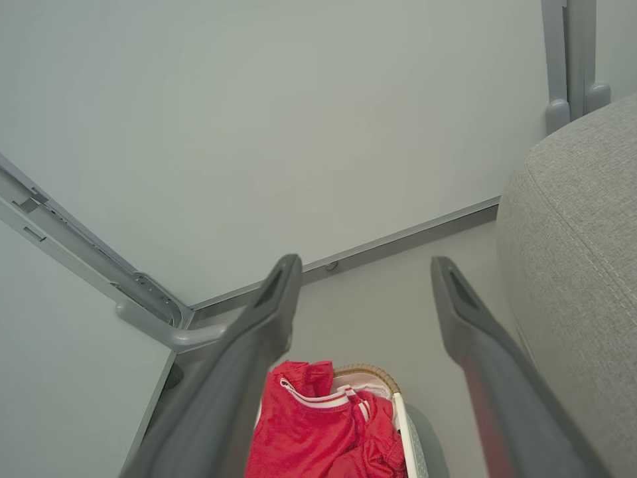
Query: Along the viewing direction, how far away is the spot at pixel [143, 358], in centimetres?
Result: Approximately 72.9 cm
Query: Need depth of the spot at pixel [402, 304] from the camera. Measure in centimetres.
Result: Approximately 66.1 cm
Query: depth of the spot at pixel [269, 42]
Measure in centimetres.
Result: Approximately 49.7 cm
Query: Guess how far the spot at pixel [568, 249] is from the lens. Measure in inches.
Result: Approximately 9.1 in
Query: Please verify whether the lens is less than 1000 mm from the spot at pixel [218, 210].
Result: Yes
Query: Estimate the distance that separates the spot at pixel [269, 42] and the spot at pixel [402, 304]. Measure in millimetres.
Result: Approximately 526 mm
